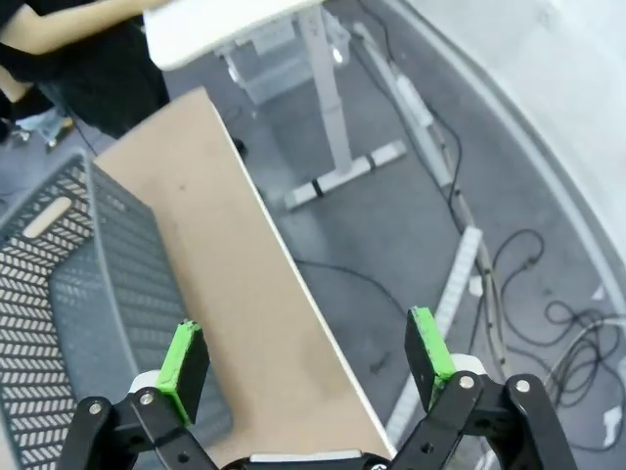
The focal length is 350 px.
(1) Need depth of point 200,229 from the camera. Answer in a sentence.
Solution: The distance between the lens and point 200,229 is 36.4 centimetres.
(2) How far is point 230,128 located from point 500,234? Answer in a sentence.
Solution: A string stretched from point 230,128 to point 500,234 would measure 119.8 centimetres.
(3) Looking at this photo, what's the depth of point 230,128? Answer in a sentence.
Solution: Point 230,128 lies at roughly 149.7 centimetres from the camera.
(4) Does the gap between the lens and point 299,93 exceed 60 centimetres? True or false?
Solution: True
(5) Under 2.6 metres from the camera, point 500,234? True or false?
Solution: True
